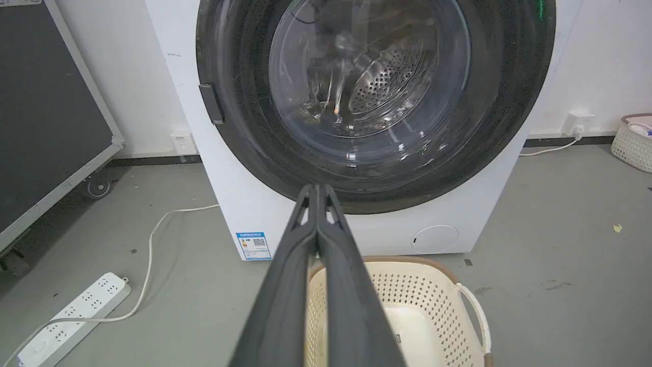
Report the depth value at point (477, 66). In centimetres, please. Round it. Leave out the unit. 36
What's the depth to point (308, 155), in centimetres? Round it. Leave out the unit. 46
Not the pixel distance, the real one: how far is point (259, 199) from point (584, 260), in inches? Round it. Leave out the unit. 33
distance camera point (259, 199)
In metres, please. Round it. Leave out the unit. 0.52
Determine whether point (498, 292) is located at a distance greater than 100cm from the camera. no
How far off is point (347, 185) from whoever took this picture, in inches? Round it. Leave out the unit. 18
